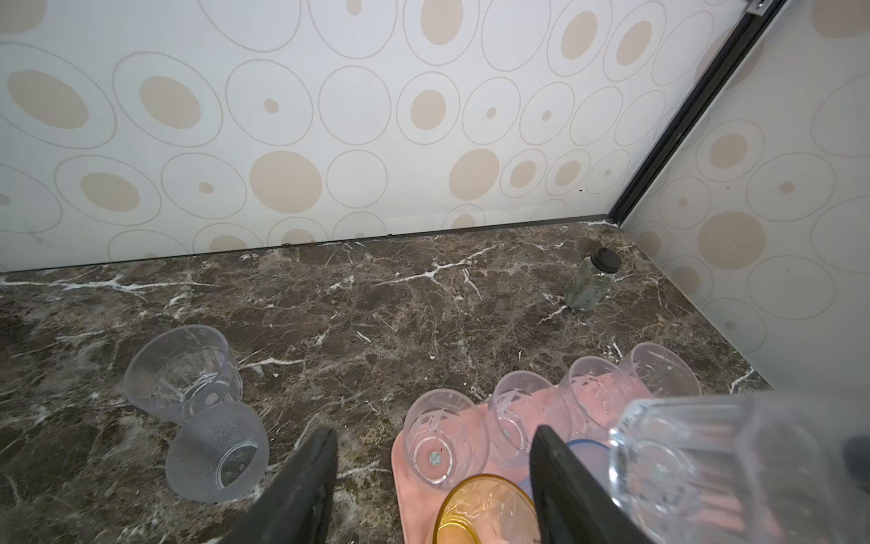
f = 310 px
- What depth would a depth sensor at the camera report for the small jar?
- Its depth is about 501 mm.
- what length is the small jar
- It comes to about 112 mm.
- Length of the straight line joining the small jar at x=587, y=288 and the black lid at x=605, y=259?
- Approximately 53 mm.
